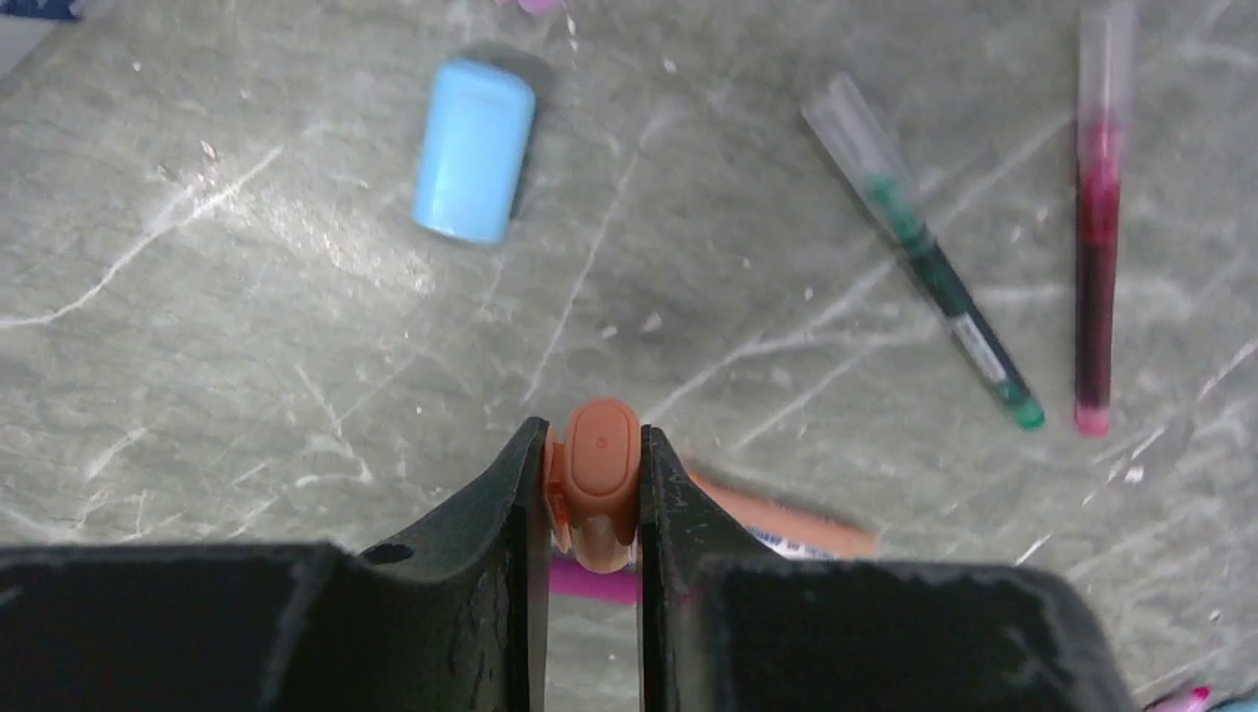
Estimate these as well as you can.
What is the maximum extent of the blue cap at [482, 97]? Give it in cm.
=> approximately 4.1 cm
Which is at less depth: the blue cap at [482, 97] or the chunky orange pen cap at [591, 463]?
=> the chunky orange pen cap
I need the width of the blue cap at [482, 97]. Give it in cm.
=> approximately 2.3 cm
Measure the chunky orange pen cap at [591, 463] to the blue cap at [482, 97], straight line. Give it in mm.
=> approximately 89 mm
